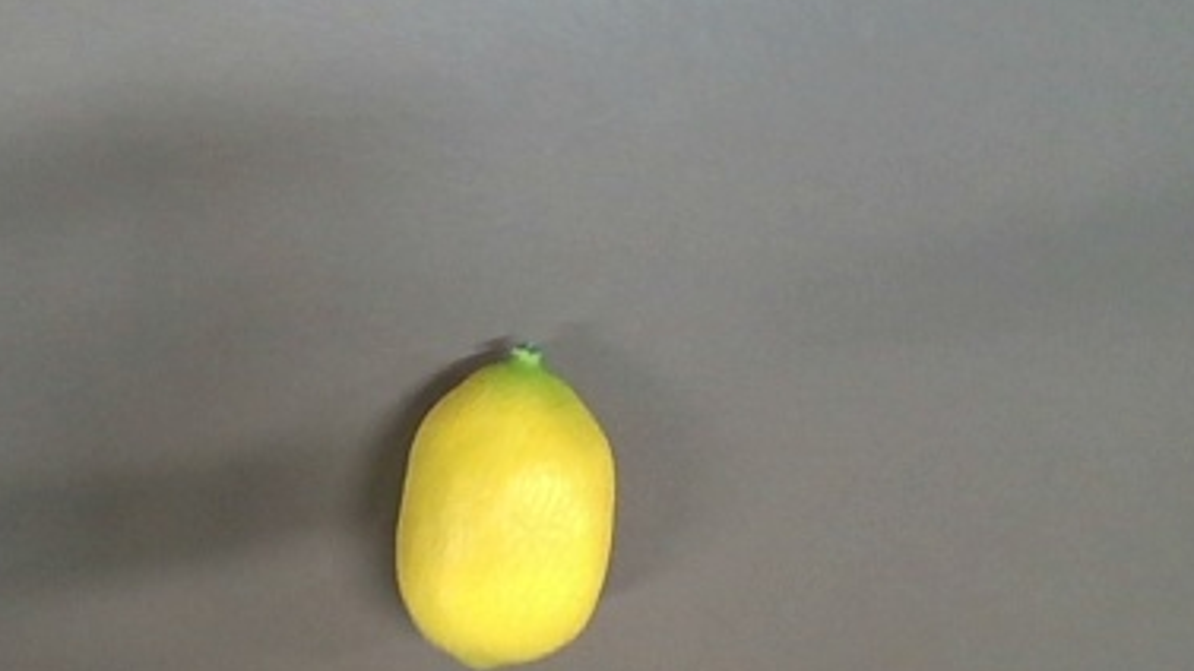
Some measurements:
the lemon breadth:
6 centimetres
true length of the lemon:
9 centimetres
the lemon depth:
33 centimetres
